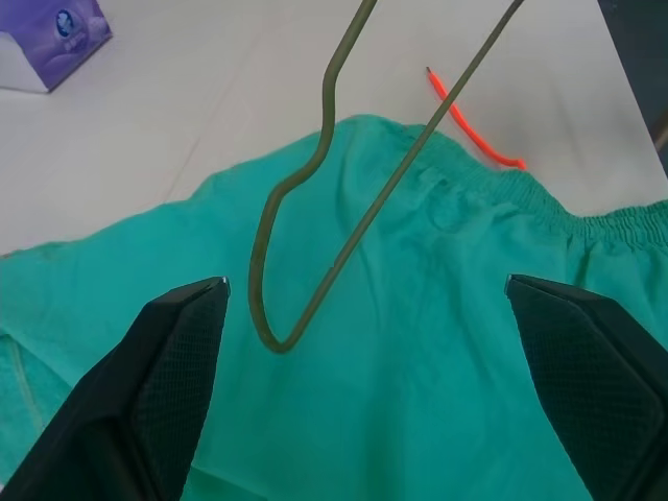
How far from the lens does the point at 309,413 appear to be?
0.20 m

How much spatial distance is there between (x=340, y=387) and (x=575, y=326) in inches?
5.97

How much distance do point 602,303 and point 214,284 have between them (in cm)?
8.1

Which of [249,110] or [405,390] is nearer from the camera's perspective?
[405,390]

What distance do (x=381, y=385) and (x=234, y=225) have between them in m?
0.14

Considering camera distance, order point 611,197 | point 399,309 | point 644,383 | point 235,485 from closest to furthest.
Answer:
point 644,383 < point 235,485 < point 399,309 < point 611,197

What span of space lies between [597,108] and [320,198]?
287 millimetres

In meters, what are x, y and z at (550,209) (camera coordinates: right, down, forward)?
(0.147, -0.030, 0.275)

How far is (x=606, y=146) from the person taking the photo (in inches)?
13.46

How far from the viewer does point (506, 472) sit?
18.6cm

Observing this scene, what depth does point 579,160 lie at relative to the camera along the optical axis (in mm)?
334

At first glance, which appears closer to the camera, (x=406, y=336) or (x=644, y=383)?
(x=644, y=383)

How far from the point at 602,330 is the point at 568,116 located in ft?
1.20

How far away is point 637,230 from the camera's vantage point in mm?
262

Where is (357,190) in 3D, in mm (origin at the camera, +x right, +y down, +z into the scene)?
(16, -42, 272)

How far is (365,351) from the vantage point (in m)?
0.22

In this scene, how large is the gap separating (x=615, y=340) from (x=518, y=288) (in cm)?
3.4

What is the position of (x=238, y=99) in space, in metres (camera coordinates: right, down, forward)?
(-0.090, -0.146, 0.386)

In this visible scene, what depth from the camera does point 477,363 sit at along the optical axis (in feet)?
0.70

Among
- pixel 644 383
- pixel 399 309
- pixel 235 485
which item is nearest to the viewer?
pixel 644 383

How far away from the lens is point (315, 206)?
27.2 cm

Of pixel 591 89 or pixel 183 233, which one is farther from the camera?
pixel 591 89

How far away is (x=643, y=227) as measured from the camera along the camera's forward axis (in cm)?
26.3
